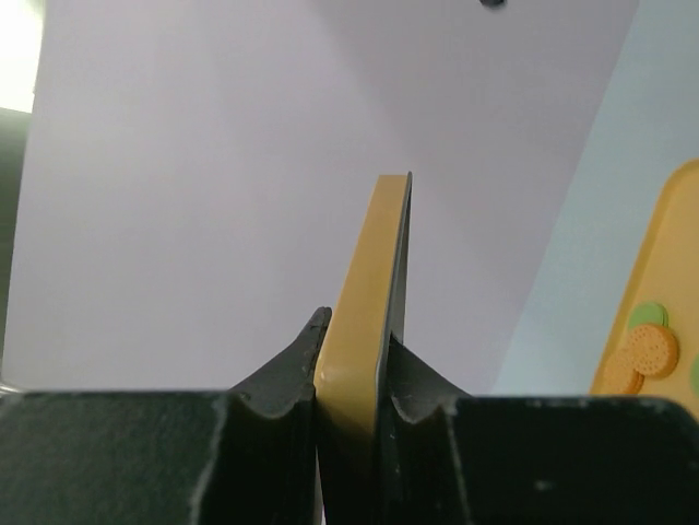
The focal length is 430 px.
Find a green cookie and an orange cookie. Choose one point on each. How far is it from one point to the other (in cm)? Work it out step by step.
Green cookie: pixel (649, 312), depth ≈ 40.6 cm
Orange cookie: pixel (653, 347), depth ≈ 37.5 cm
Difference in the image plane ≈ 3.3 cm
Depth difference = 40.6 - 37.5 = 3.1 cm
Straight-line distance = sqrt(difference in the image plane^2 + depth difference^2) = sqrt(3.3^2 + 3.1^2) = 4.5 cm
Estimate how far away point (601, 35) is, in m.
0.65
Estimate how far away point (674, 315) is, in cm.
37.9
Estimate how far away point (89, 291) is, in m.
0.79
